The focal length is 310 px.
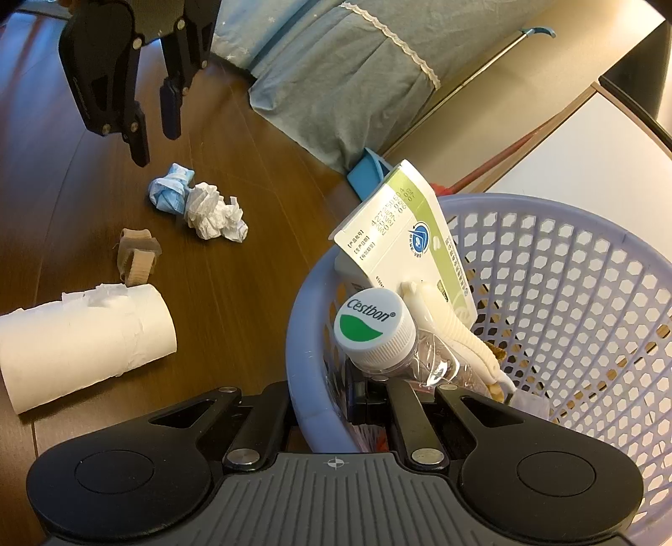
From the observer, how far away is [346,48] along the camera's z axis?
0.576 metres

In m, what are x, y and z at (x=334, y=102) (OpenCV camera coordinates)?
(-0.007, -0.469, 0.652)

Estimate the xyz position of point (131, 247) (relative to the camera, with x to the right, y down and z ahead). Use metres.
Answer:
(-0.142, -0.036, 0.183)

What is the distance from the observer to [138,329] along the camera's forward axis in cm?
15.3

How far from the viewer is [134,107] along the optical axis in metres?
0.146

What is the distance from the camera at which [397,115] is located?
693mm

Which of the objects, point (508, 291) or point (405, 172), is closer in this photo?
point (405, 172)

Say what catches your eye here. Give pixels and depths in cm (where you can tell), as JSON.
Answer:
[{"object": "capped bottle", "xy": [372, 325], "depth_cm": 12.2}, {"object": "lavender mesh basket", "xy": [303, 336]}, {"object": "carton", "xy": [412, 248], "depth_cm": 17.0}, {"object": "blue wad", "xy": [169, 193], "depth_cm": 23.9}]

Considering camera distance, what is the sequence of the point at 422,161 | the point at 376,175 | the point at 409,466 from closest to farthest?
the point at 409,466 → the point at 376,175 → the point at 422,161

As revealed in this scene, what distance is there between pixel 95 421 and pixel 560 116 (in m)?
0.721

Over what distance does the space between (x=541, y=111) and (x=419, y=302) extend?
3.143 feet

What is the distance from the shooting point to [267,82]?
0.648m

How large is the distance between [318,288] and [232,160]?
0.362 m

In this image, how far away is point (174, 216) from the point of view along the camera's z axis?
26.0cm

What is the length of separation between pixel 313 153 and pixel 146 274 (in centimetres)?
64.8

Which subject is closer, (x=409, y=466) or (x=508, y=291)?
(x=409, y=466)

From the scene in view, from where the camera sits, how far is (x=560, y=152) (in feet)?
1.289

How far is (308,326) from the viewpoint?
0.409 ft
